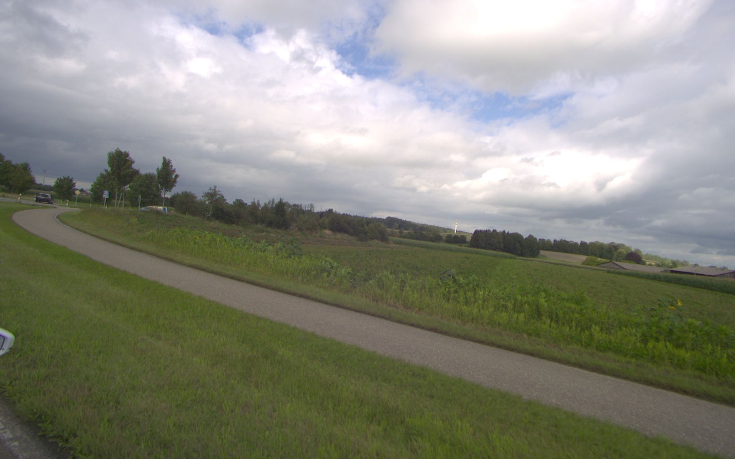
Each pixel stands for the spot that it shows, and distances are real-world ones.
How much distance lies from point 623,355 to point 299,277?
8352 millimetres

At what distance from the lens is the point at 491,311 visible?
8223 millimetres

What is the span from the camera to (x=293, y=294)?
956cm

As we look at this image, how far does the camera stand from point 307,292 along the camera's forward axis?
9.59 metres

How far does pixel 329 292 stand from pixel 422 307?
2.40 meters

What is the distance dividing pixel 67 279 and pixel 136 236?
1364 centimetres

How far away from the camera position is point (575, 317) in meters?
8.49

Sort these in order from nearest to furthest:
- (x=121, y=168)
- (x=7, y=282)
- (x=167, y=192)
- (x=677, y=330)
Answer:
(x=7, y=282) → (x=677, y=330) → (x=121, y=168) → (x=167, y=192)

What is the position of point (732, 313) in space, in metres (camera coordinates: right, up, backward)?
(23.30, -4.55, -24.24)

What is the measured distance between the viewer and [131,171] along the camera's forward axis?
50847 mm

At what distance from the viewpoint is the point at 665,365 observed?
261 inches

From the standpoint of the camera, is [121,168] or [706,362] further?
[121,168]

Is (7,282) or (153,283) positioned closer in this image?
(7,282)

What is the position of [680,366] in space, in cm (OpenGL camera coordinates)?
(541, -212, -656)

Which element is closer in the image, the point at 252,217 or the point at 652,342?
the point at 652,342

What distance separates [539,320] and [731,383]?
345cm

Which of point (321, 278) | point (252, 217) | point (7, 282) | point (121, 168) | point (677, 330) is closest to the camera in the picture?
point (7, 282)

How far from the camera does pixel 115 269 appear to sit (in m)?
9.05

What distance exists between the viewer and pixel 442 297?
9.42 metres

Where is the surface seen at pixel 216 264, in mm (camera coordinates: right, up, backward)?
(-5116, -804, -12646)

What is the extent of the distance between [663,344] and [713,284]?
250 feet

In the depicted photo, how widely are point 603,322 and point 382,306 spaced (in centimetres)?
471

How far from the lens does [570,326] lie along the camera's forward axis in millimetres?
7775
